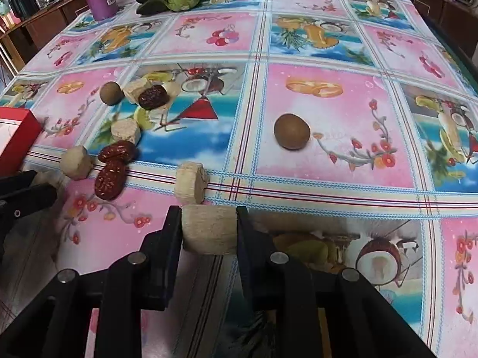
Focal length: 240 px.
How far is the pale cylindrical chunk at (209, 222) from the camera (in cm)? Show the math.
Physical size: about 2.3 cm
Endpoints: (209, 205), (209, 254)
Size in the image = 254 - 205 = 49 px
Distance from the camera = focal length * physical size / size in the image = 240 * 2.3 / 49 = 11.3 cm
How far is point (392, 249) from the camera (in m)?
0.103
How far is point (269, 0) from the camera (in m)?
0.343
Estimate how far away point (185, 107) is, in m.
0.203
